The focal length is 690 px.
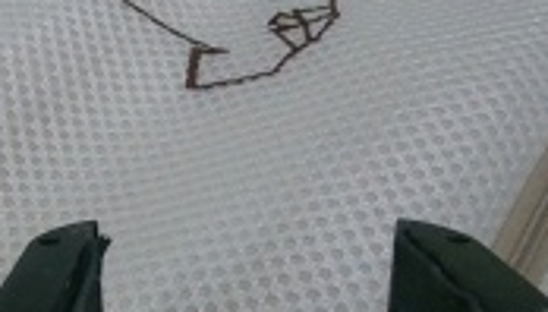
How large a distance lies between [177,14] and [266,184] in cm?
6.4

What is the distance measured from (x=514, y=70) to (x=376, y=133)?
4.9cm

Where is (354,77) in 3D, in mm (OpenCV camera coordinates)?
(22, -22, 200)

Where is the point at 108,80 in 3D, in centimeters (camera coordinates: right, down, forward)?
(-4.5, -2.0, 18.3)

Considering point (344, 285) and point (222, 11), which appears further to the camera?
point (222, 11)

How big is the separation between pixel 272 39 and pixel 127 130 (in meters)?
0.055

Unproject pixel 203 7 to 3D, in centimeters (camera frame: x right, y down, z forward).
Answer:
(-2.2, -4.4, 20.7)

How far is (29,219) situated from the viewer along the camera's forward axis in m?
0.153

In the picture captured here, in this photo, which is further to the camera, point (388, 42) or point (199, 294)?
point (388, 42)

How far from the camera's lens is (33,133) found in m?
0.167

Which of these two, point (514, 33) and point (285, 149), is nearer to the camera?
point (285, 149)

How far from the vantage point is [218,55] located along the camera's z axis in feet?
0.645

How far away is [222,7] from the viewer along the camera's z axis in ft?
0.685

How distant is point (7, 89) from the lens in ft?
0.565

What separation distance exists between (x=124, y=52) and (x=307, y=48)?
0.053 m

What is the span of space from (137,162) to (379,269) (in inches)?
2.52

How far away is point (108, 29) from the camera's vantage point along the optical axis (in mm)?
194

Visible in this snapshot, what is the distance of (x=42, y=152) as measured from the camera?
0.541 feet

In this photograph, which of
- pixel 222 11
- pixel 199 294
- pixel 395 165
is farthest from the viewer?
pixel 222 11

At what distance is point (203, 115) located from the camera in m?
0.183

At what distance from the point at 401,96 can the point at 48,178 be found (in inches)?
3.84

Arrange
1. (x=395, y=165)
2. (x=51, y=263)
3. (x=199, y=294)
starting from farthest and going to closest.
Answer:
(x=395, y=165) > (x=199, y=294) > (x=51, y=263)

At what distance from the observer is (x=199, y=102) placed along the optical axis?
18.5 cm
